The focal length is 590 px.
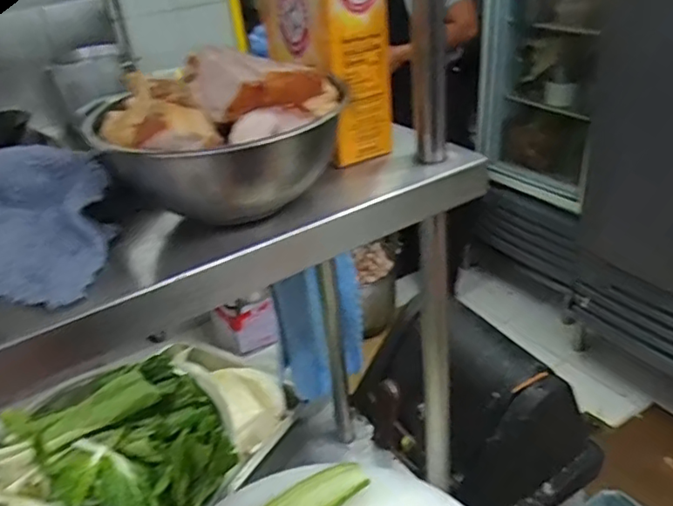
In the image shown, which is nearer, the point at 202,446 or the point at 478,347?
the point at 202,446

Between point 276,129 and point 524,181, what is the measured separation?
221.8cm

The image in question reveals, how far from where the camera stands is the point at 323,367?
2.704 feet

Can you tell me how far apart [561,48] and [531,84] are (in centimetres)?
21.1

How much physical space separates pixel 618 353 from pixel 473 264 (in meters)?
0.703

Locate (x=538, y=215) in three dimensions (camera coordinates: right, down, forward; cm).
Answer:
(81.0, -14.9, 238.6)

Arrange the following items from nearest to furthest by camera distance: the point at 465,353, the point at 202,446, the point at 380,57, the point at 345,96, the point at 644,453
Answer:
the point at 345,96 → the point at 380,57 → the point at 202,446 → the point at 465,353 → the point at 644,453

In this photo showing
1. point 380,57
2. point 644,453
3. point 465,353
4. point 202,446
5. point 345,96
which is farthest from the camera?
point 644,453

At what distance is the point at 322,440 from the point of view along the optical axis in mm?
847

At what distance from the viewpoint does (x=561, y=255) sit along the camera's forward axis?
2320 mm

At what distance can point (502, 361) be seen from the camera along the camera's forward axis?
0.921 metres

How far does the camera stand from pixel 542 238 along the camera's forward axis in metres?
2.402

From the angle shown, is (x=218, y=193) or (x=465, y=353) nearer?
(x=218, y=193)

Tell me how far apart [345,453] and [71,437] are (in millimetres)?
350

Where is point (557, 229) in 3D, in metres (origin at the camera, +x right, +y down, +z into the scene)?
(0.874, -0.091, 2.350)

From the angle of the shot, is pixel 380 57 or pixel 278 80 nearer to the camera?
pixel 278 80

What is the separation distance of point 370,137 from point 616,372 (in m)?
2.148

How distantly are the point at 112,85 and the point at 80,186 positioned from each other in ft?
7.594

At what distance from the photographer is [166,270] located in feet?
1.401

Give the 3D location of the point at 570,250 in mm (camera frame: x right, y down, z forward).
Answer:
(904, -8, 2296)

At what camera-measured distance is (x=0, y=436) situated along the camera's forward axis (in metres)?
0.713

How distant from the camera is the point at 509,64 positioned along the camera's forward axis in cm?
236.9

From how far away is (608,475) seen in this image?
1733mm
